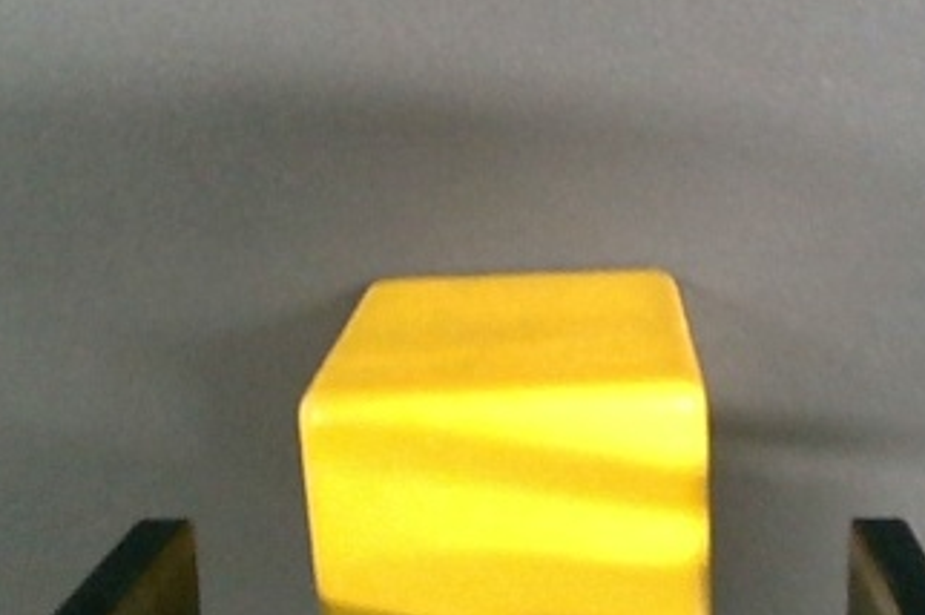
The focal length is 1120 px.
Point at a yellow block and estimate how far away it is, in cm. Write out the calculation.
Position in the image: (498, 426)
Edge pixels: (312, 516), (705, 501)
Size in the image = √((705 - 312)² + (516 - 501)²) = 393 px
Actual size ≈ 4.7 cm
Depth = focal length · actual size / size in the image = 1120 · 4.7 / 393 = 13.4 cm
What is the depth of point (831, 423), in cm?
19.0
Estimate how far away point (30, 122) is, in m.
0.179
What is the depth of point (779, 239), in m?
0.184
